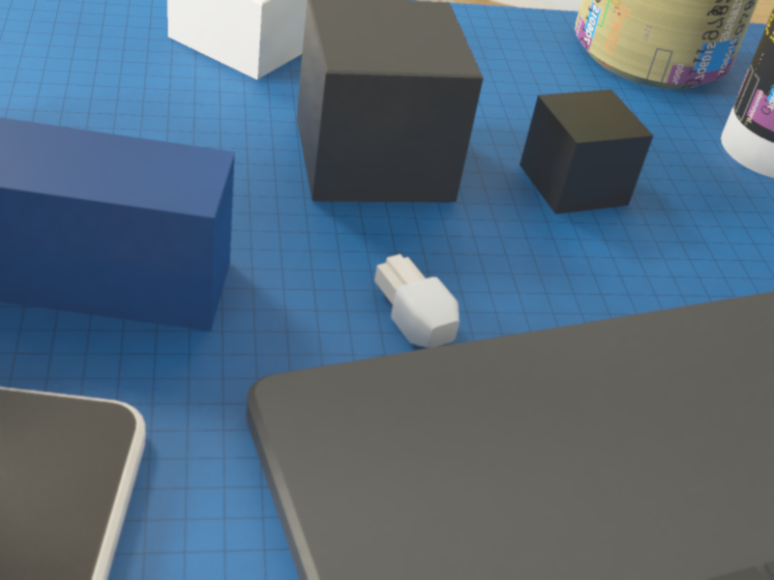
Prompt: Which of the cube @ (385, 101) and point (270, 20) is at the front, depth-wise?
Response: the cube @ (385, 101)

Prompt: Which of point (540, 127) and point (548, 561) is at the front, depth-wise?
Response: point (548, 561)

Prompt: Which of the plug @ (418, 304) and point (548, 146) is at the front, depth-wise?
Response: the plug @ (418, 304)

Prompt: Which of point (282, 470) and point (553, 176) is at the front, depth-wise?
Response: point (282, 470)

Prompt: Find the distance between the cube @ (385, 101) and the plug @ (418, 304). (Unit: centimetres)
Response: 7.6 centimetres

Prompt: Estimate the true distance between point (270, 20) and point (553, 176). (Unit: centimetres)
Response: 13.2 centimetres

